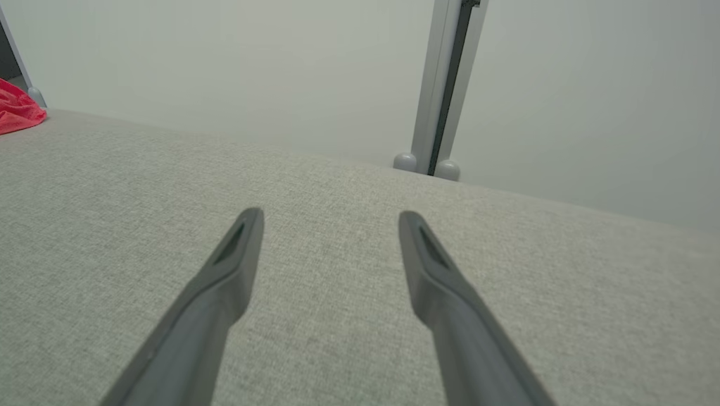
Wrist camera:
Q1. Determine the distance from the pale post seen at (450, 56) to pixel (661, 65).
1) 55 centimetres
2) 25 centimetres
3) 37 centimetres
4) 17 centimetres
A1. 2

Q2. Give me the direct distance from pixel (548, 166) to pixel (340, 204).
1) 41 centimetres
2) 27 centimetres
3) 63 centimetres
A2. 1

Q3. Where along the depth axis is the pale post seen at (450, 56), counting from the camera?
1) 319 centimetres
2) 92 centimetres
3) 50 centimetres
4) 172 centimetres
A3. 3

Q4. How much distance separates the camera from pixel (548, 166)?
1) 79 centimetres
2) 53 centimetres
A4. 2

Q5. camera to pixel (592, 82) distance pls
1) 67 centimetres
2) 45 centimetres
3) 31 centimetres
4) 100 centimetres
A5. 2

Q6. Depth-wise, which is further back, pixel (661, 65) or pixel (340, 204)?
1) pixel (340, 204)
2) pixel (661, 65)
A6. 2

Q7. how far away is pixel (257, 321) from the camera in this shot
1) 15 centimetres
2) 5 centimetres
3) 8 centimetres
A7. 1

